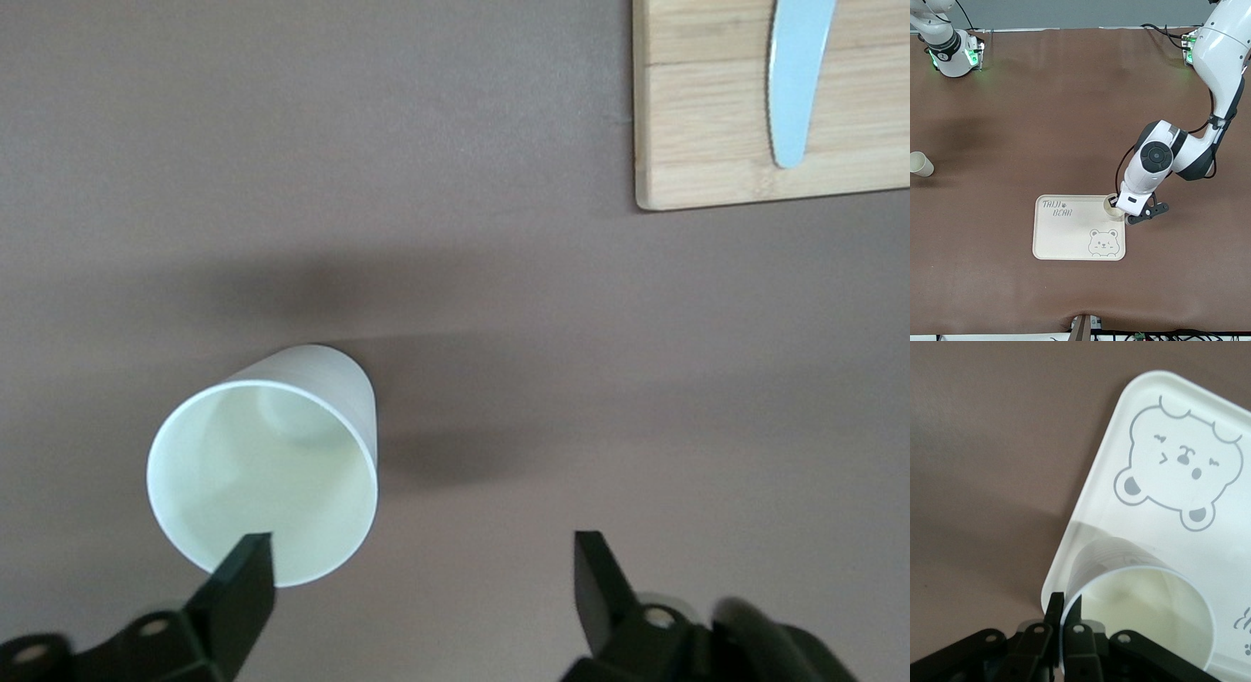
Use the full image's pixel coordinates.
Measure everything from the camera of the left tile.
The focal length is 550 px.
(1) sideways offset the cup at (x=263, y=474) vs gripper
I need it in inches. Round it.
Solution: 3 to the left
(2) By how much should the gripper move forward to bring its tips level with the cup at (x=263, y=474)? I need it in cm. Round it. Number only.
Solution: 6
